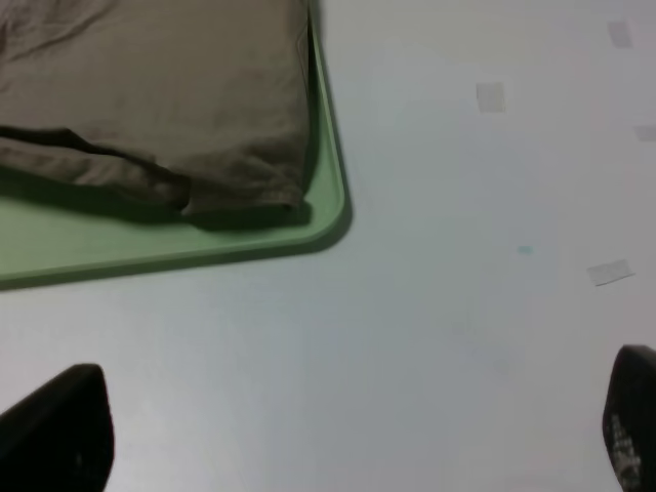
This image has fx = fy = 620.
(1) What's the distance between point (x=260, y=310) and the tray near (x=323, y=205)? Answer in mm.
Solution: Best guess: 79 mm.
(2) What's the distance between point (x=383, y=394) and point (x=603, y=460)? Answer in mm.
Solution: Best guess: 116 mm.
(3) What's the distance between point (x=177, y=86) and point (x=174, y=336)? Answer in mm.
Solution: Best guess: 163 mm.
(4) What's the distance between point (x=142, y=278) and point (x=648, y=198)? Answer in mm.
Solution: Best guess: 323 mm.
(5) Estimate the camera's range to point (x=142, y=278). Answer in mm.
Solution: Close to 376 mm.
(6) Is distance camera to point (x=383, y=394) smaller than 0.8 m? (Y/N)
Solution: Y
